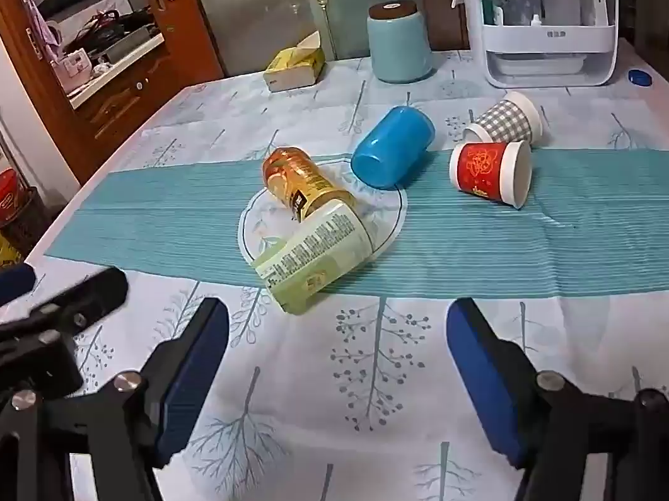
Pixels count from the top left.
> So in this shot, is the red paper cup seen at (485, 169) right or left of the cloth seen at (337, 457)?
Right.
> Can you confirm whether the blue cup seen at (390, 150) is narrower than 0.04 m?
No.
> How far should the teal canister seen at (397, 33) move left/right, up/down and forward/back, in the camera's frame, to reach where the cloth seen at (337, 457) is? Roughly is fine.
0.10 m left, then 0.47 m down, then 0.36 m back.
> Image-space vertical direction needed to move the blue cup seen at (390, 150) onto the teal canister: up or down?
Up.
